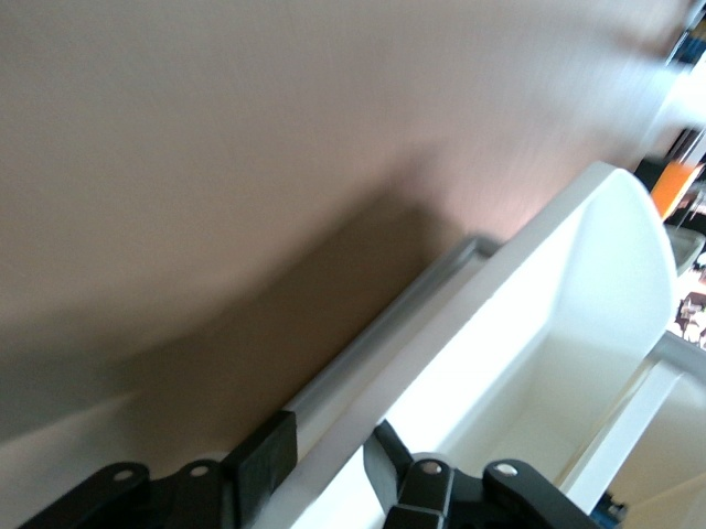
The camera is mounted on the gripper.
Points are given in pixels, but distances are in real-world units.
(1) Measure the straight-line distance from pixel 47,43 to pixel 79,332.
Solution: 8.8 cm
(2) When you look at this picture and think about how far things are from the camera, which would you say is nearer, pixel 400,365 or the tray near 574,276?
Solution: Pixel 400,365
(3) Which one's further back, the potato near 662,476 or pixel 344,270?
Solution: No potato visible
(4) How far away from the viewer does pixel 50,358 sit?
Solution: 14.0 cm
